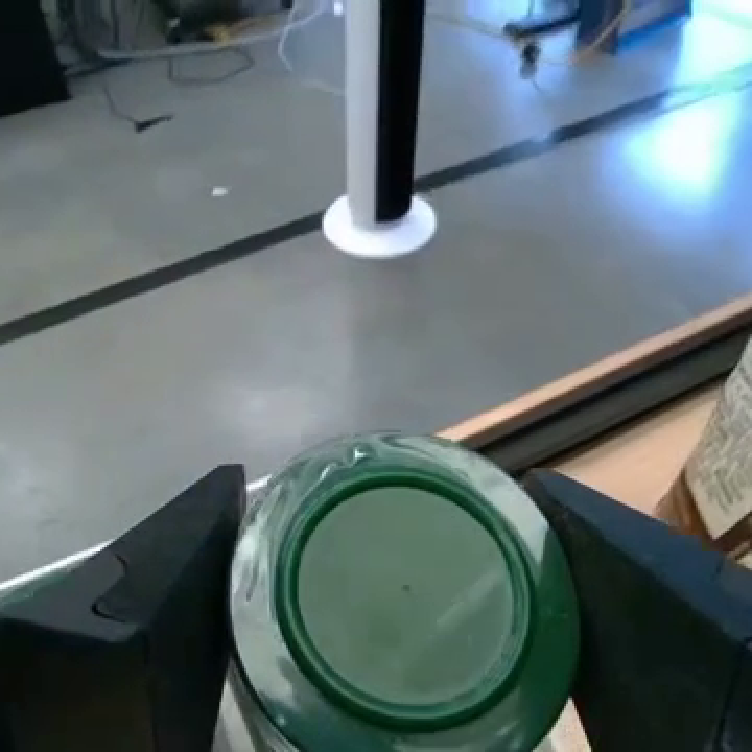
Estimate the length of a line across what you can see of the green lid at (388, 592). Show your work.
Real span: about 4.2 cm
Edge pixels: (228, 592), (575, 592)
Span in the image = 575 - 228 = 347 px
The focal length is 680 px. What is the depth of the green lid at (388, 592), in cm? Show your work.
Distance = focal length * real span / span in the image = 680 * 4.2 / 347 = 8.2 cm
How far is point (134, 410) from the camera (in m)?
1.42
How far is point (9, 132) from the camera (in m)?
2.24
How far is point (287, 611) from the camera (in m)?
0.08
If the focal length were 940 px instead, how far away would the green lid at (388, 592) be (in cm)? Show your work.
Distance = focal length * real span / span in the image = 940 * 4.2 / 347 = 11.4 cm
